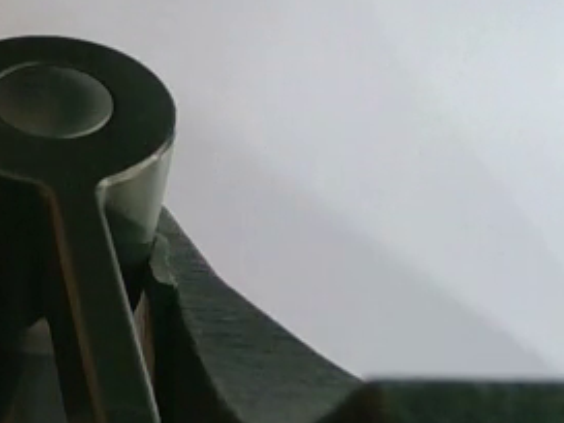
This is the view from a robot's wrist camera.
please estimate depth for point x=374, y=170
A: 20.8 in B: 55.7 in C: 12.7 in D: 34.1 in
D: 34.1 in
Does the gap between the lens and point x=265, y=36 exceed 20 in?
A: Yes B: No
A: Yes
From the camera, how far is point x=420, y=128?
A: 34.1 in B: 273.6 in C: 68.3 in D: 136.7 in
A: 34.1 in
